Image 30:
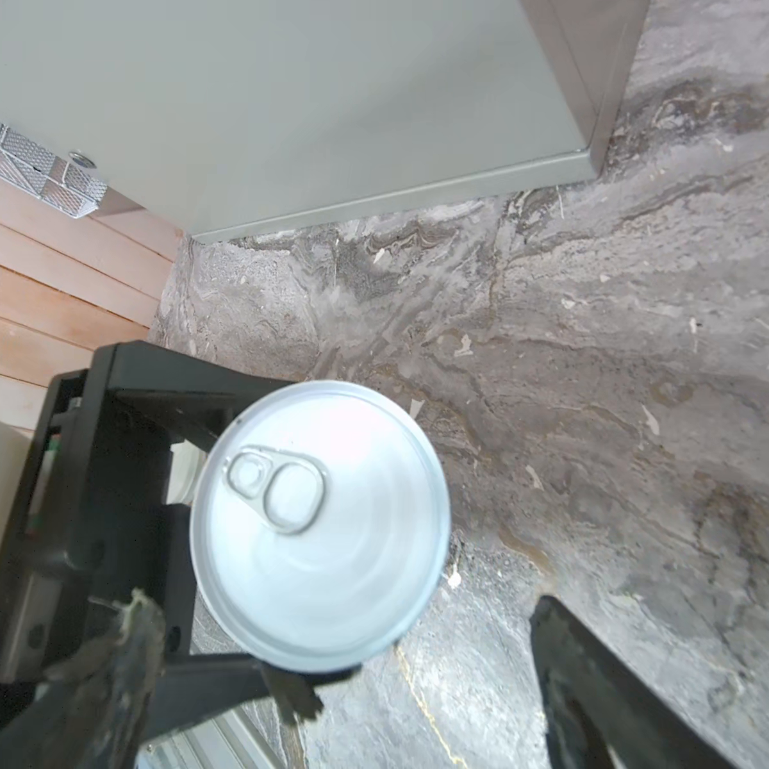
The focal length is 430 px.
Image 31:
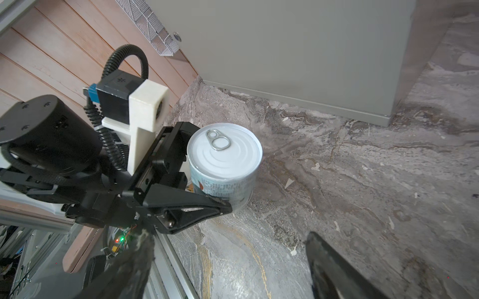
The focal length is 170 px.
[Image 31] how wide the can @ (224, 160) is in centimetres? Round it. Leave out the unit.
7
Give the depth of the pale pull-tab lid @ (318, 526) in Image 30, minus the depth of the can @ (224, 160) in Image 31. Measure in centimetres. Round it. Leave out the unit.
-4
